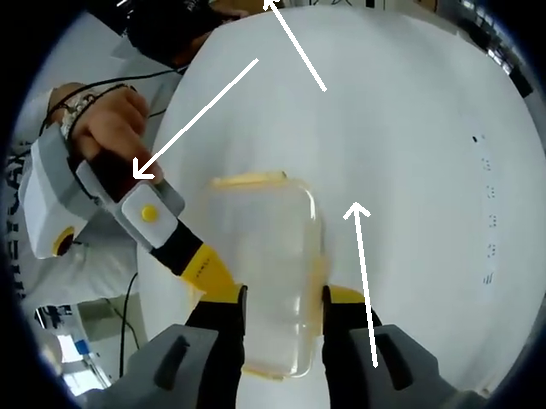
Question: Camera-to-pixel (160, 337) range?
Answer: About 4.5 cm.

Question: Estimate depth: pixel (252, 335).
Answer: Roughly 18.6 cm.

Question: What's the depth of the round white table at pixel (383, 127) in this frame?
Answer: Depth: 18.1 cm.

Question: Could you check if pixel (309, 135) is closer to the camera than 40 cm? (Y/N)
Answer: Y.

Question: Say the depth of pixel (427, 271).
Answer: Approximately 14.6 cm.

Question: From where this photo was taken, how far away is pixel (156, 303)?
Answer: That's 23.7 cm.

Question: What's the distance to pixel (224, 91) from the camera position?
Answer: Depth: 25.7 cm.

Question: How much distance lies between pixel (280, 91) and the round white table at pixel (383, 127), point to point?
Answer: I'd say 15.4 cm.

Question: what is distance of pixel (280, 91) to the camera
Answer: It's about 22.6 cm away.

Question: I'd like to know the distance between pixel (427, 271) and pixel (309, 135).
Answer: Around 21.5 cm, point to point.

